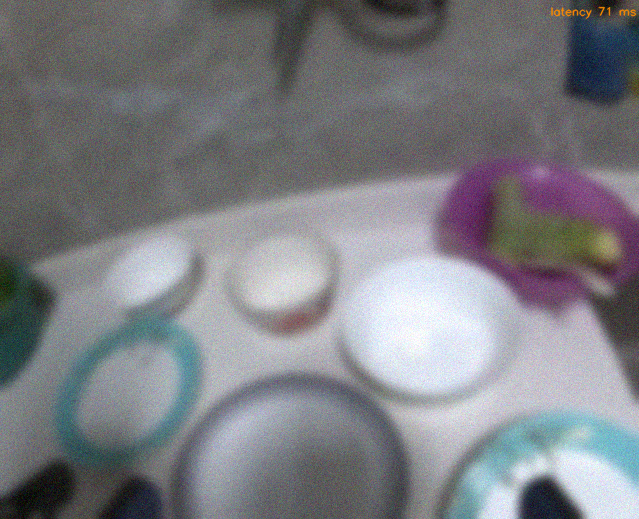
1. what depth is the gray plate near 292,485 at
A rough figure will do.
31 cm
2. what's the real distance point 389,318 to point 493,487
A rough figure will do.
20 cm
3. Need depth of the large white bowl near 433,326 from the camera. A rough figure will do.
42 cm
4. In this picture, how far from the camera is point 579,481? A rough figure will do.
27 cm
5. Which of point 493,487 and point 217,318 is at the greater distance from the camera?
point 217,318
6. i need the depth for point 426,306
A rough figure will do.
43 cm
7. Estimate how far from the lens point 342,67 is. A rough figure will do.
42 cm
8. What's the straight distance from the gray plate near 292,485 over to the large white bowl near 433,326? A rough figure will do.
21 cm
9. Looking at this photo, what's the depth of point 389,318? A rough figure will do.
43 cm
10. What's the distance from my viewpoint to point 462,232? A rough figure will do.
42 cm
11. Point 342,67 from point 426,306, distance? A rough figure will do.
26 cm
